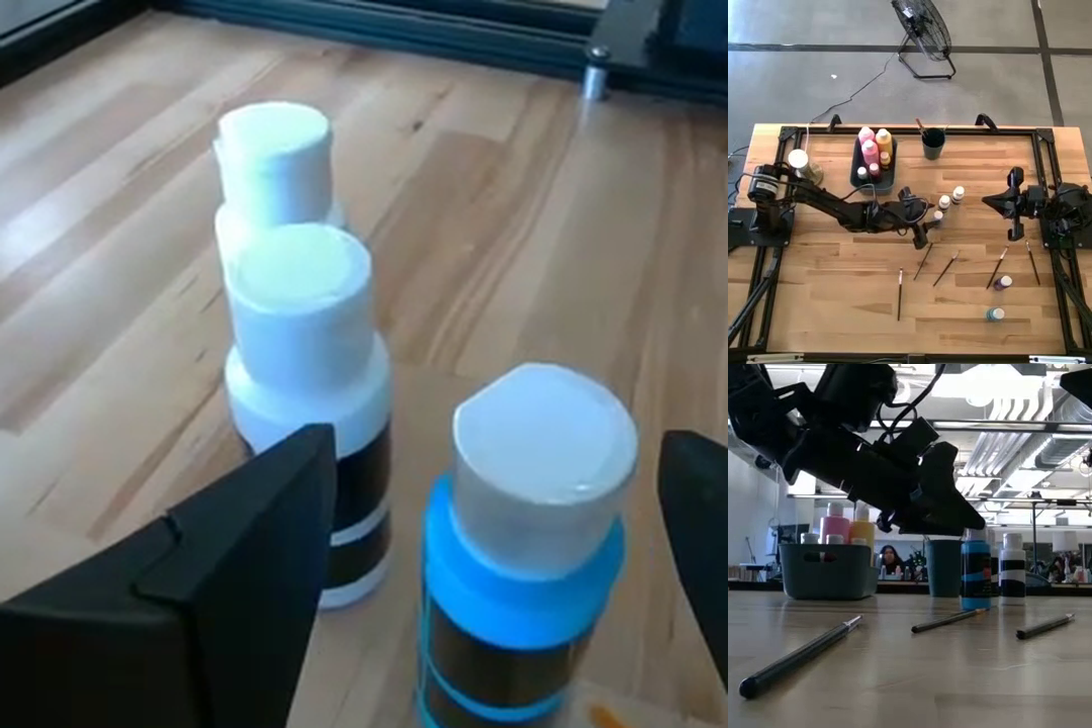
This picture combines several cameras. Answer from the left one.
Q1. What's the left-right separation from the fingertips to the blue paint bottle at pixel 531,543 in centimetres? Use signs: + is right.
A1. +0.4

Q2. wrist cam: the blue paint bottle at pixel 531,543 above or below the jaws' center line, how far
Give it in centimetres. Positive means up.
A2. -0.7

